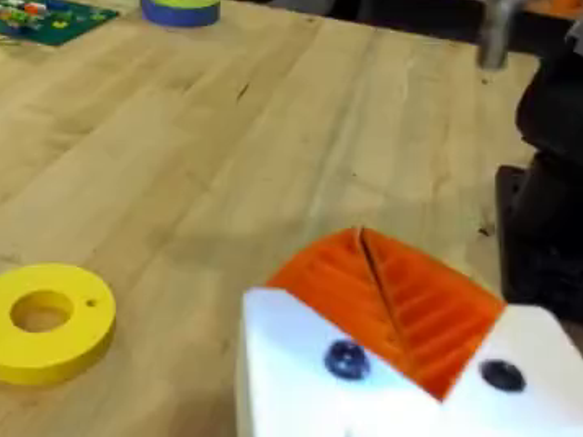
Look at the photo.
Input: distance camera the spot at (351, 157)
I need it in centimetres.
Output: Roughly 59.4 cm.
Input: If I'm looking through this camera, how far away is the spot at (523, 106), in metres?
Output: The spot at (523, 106) sits about 0.435 m away.
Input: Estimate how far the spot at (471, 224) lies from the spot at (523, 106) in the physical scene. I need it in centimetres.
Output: It comes to 12.4 cm.
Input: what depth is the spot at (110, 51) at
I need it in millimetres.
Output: It's about 737 mm away.
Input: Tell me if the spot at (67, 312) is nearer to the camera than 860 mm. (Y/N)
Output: Y
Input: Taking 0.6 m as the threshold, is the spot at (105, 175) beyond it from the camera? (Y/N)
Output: N
